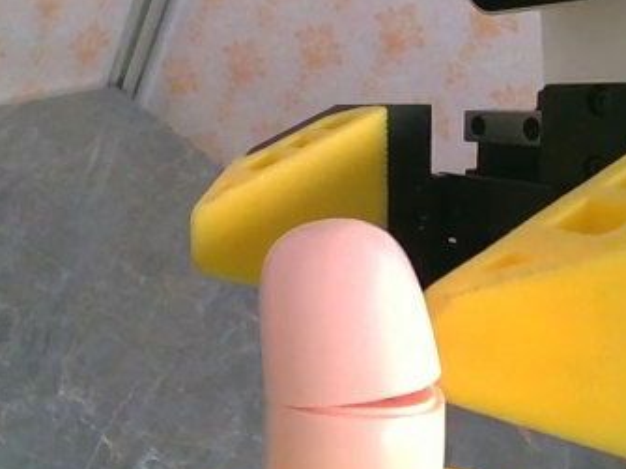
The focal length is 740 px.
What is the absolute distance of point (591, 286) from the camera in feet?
0.300

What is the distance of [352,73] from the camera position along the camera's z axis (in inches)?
30.42

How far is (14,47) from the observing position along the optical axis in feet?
2.426

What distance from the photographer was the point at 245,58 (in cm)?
82.9

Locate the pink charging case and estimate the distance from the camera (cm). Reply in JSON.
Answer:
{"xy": [348, 404], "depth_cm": 7.5}

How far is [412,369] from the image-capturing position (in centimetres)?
7.8

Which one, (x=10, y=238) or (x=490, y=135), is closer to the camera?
(x=490, y=135)

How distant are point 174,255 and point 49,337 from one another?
160mm

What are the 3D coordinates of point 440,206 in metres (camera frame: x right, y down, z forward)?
(0.036, -0.008, 0.205)

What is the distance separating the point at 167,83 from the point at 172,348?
1.387ft

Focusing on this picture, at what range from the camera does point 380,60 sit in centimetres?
75.4

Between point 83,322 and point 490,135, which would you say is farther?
point 83,322

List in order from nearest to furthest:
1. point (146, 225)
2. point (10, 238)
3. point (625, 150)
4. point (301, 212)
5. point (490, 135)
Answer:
point (625, 150) → point (301, 212) → point (490, 135) → point (10, 238) → point (146, 225)

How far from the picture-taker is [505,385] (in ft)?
0.318

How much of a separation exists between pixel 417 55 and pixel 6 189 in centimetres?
40.3

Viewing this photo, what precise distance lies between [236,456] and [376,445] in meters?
0.464

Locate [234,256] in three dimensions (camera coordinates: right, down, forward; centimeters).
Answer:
(-1.8, 0.5, 17.1)

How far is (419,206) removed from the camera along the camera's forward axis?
0.200 meters
